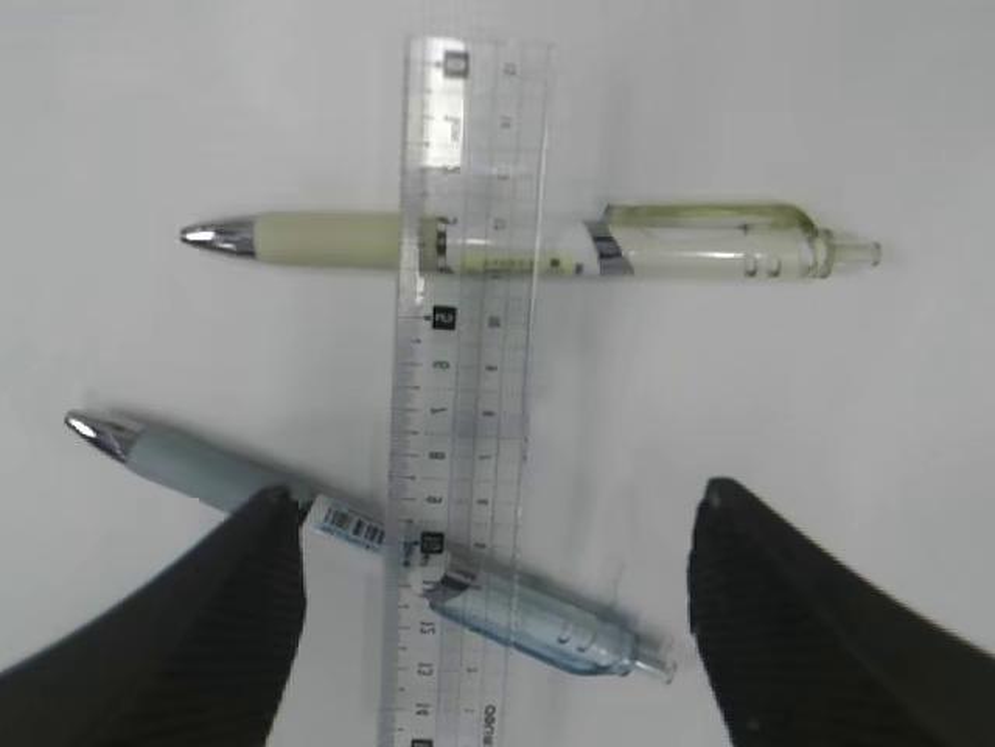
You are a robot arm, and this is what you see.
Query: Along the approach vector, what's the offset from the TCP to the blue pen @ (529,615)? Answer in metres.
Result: Projected onto the approach axis, the distance from the fingertips to the blue pen @ (529,615) comes to 0.035m.
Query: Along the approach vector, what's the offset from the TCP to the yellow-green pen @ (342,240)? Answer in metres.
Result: Projected onto the approach axis, the distance from the fingertips to the yellow-green pen @ (342,240) comes to 0.057m.
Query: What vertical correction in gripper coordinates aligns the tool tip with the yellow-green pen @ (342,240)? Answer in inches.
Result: The gripper's vertical error to the yellow-green pen @ (342,240), expressed in its own frame, is 1.0in up.
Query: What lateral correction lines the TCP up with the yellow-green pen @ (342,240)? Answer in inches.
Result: The arm's lateral step to align the jaws with the yellow-green pen @ (342,240) is 1.2in left.
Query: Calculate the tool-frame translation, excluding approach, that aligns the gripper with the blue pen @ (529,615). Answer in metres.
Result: The sideways and vertical offset from the gripper's axis to the blue pen @ (529,615) is 0.009m right and 0.057m down.
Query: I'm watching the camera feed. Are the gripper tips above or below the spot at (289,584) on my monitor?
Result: The gripper tips appear above the spot at (289,584) in the photo.
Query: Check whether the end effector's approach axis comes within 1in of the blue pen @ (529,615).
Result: no
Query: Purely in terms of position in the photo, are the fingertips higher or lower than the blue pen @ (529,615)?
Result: The fingertips are higher in the photo.
